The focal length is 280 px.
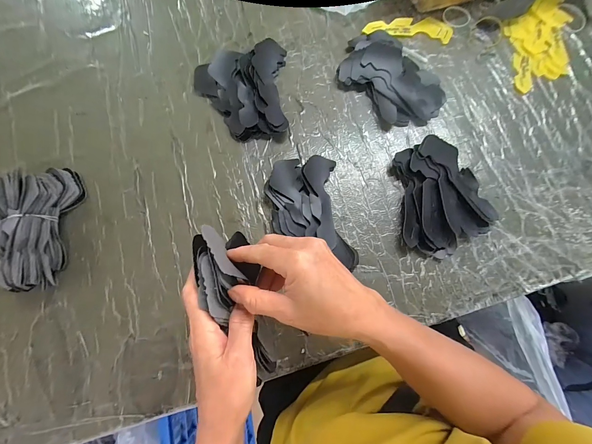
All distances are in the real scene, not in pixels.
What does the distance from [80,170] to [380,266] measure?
0.466 metres

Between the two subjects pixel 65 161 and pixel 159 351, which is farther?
pixel 65 161

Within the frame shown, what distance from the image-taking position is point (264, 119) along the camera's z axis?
423mm

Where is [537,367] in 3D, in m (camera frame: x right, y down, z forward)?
(0.388, 0.234, 0.441)

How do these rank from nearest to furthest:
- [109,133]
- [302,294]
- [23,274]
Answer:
[302,294] < [23,274] < [109,133]

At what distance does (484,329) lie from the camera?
2.078 ft

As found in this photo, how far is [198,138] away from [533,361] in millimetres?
642

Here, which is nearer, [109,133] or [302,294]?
[302,294]

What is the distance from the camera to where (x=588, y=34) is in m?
0.439

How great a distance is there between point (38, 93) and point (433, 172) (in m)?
0.641

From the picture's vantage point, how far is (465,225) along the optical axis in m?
0.376

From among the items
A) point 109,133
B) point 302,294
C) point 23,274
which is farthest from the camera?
point 109,133

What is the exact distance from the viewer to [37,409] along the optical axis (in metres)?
0.354

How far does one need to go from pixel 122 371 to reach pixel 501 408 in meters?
0.421

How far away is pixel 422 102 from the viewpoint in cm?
42.8

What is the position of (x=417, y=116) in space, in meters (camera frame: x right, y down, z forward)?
(0.191, -0.165, 0.427)

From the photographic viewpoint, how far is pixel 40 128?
1.456ft

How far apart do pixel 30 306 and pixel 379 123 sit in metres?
0.561

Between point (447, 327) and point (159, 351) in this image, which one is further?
point (447, 327)

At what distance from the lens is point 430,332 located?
10.54 inches

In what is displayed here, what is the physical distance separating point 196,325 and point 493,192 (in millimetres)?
422

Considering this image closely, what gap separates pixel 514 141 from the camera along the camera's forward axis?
41.2 cm

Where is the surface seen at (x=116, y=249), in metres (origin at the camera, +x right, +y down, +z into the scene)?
(-0.254, 0.039, 0.400)
